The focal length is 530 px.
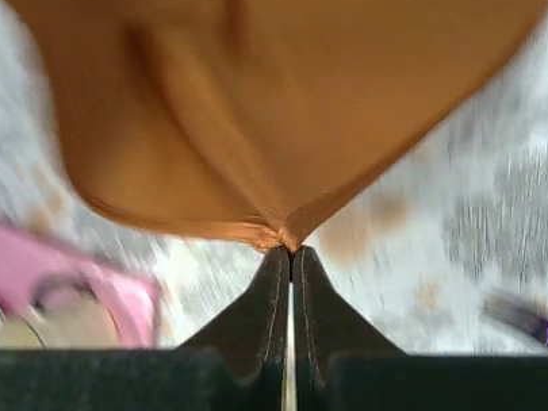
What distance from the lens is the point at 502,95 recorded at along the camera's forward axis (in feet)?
1.18

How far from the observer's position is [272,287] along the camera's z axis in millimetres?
110

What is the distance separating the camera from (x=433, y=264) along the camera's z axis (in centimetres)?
39.6

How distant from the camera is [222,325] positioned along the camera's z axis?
0.299 ft

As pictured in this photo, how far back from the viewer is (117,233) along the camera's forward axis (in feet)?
1.84

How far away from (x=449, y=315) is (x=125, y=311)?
1.044 feet

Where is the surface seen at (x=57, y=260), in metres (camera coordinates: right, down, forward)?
(-0.237, 0.060, 0.594)

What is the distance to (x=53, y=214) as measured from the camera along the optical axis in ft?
2.00

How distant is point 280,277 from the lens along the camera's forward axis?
0.12 meters

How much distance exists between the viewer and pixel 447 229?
1.273 ft

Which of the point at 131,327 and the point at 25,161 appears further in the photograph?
the point at 25,161

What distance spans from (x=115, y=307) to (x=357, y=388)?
55.0cm

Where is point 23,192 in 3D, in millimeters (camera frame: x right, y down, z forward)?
(-293, -15, 634)

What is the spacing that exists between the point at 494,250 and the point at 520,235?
0.068ft

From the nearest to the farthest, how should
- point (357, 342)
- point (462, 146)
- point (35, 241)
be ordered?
point (357, 342) < point (462, 146) < point (35, 241)

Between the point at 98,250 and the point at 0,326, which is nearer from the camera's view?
the point at 98,250

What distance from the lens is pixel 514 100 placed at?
0.36 m

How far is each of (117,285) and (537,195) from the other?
15.76 inches

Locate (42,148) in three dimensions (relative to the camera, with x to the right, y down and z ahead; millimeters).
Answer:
(-262, -66, 612)

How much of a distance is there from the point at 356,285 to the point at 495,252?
11.2cm

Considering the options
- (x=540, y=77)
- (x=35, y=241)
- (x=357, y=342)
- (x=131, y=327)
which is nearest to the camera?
(x=357, y=342)

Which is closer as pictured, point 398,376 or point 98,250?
point 398,376

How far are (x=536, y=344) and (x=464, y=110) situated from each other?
172 millimetres
